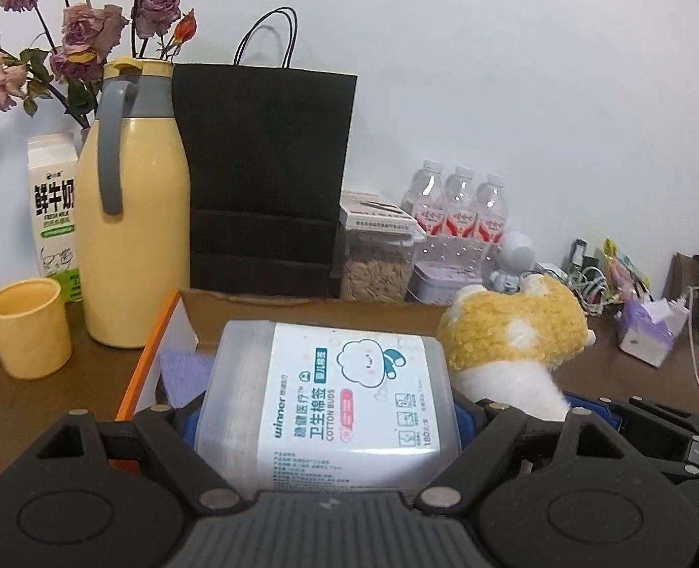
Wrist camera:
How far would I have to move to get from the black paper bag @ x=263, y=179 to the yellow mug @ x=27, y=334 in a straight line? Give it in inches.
I get 13.5 inches.

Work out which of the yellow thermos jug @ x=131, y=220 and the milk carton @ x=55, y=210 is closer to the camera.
That's the yellow thermos jug.

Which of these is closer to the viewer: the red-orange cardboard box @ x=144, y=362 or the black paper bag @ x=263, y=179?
Should be the red-orange cardboard box.

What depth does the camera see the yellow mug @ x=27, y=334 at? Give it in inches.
It's about 10.4 inches away.

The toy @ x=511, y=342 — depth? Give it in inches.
The camera is 6.8 inches from the toy @ x=511, y=342.

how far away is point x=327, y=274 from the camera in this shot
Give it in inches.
Approximately 20.9 inches.

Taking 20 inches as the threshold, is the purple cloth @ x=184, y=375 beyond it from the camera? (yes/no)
no

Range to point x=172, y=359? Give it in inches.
Approximately 10.1 inches.

